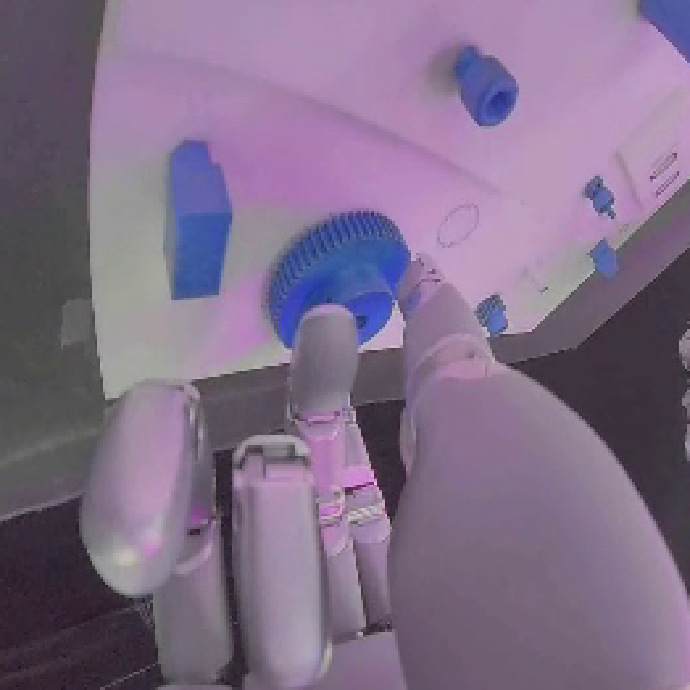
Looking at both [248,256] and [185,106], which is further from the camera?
[248,256]

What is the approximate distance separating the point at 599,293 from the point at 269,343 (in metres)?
0.430

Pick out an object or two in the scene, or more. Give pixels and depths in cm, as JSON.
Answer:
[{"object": "gear", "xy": [335, 272], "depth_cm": 12.7}, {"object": "blue block", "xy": [198, 217], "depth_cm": 7.0}]

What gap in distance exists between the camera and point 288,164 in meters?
0.100

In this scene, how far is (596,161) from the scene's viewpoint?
0.508 feet

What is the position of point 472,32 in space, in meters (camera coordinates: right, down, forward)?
(0.028, -0.066, 0.076)

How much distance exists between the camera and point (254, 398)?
0.205 m

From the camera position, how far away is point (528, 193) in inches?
5.72

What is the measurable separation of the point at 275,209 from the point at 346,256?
2.8cm

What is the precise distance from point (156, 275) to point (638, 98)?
0.673 ft

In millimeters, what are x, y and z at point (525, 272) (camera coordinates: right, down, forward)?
(129, -46, 236)

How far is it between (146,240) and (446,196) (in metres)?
0.111

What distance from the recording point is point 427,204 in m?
0.141

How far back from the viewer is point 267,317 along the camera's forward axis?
15.0 centimetres

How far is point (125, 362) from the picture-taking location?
12.2cm

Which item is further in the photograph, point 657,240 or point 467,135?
point 657,240

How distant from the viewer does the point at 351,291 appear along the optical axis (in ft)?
0.417

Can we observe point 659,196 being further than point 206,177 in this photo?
Yes
